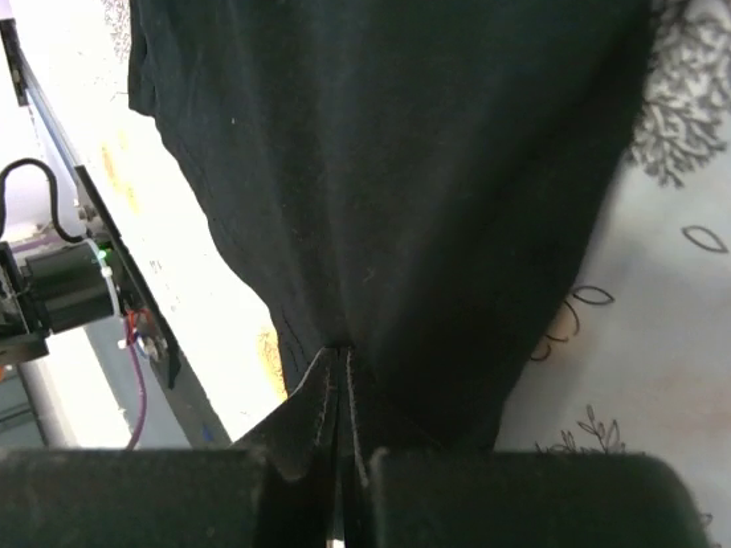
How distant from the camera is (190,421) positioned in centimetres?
38.5

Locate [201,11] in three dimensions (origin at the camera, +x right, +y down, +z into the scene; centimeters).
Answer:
(-5.1, -8.1, 16.1)

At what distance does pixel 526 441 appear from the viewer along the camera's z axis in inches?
4.26

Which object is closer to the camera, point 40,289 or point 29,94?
point 40,289

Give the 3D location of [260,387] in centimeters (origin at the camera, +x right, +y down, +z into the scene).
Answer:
(-4.7, 5.1, 23.0)

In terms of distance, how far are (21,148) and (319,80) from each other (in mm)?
637

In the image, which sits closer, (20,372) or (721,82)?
(721,82)

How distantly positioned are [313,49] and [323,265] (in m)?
0.055

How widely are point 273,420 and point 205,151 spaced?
0.409 ft

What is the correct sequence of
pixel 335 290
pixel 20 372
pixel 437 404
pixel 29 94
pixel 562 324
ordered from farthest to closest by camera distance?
pixel 20 372 → pixel 29 94 → pixel 335 290 → pixel 437 404 → pixel 562 324

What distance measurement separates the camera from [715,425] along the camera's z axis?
7.7cm

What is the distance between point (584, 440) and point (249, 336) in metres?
0.153

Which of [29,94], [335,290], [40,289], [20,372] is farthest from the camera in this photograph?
[20,372]

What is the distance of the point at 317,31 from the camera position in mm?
119

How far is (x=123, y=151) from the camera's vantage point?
297 millimetres

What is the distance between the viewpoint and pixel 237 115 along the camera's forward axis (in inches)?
6.34

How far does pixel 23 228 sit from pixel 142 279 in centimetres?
44.1

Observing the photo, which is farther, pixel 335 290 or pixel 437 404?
pixel 335 290

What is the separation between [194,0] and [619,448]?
0.550 feet

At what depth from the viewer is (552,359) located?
97mm

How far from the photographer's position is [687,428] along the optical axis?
0.080m

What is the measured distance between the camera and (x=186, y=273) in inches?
10.58

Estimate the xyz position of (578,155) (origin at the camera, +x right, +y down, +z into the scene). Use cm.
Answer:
(3.2, -1.8, 8.1)
